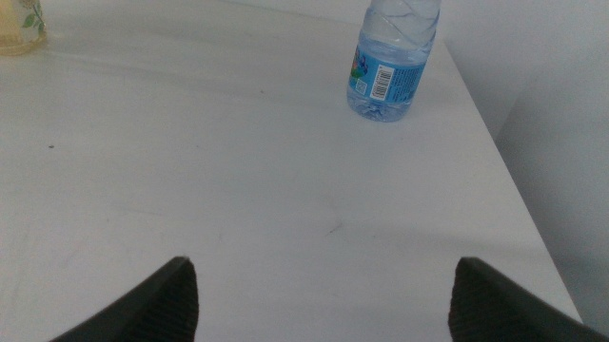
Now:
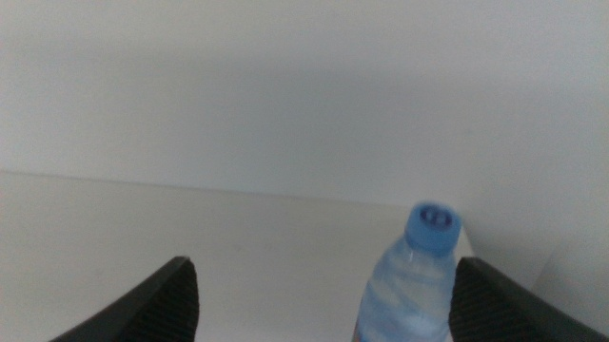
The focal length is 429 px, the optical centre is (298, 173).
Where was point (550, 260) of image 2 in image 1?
[512, 103]
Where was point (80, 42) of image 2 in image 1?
out of view
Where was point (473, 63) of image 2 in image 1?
out of view
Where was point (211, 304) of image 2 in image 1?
[222, 63]
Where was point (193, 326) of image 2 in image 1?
on the gripper
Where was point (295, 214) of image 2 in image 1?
[294, 27]
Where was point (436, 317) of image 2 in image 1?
[413, 40]
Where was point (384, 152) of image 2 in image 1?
out of view
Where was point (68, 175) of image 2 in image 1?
out of view
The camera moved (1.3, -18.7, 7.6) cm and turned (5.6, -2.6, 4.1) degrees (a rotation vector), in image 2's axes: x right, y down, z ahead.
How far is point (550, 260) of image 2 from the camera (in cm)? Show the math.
Match in image 1: (512, 103)
Lens distortion: small
Corrected for the turn = (512, 103) rotated by (-5.6, 2.6, -4.1) degrees = (530, 128)
Disparity in y = 128 - 260 = -132 px
Pixels from centre = 128 - 173 = -45 px
Depth = (focal length × move down - pixels from centre × move ahead) / disparity = (429 × (-18.7) - (-45) × 7.6) / (-132) = (-8022.3 - (-342)) / (-132) = -7680.3 / (-132) = 58.2 cm
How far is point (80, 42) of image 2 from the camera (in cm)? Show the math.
Match in image 1: out of view, so can't triangulate
Depth ≈ 43.7 cm
